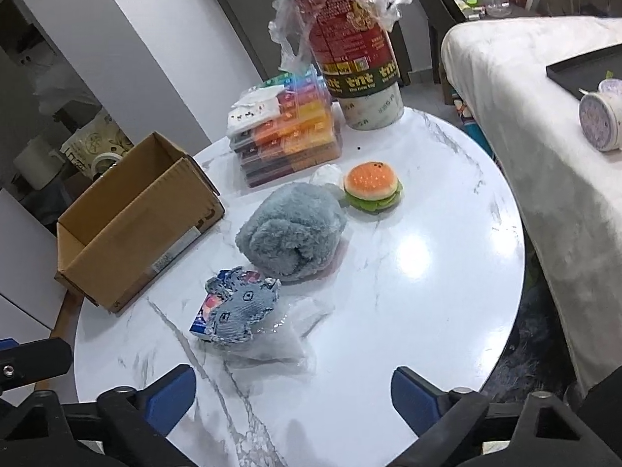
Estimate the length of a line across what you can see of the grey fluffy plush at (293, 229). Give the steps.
Real size: about 7.7 cm
Opposite edges: (263, 201), (328, 263)
Size in pixels = sqrt((328 - 263)^2 + (263 - 201)^2) = 90 px
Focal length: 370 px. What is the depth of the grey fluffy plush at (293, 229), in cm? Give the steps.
Depth = focal length * real size / size in pixels = 370 * 7.7 / 90 = 31.7 cm
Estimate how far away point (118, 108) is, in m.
0.976
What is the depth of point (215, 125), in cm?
116.6
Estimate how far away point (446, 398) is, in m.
0.099
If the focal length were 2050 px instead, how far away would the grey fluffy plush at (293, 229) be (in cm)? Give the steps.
Depth = focal length * real size / size in pixels = 2050 * 7.7 / 90 = 175.4 cm
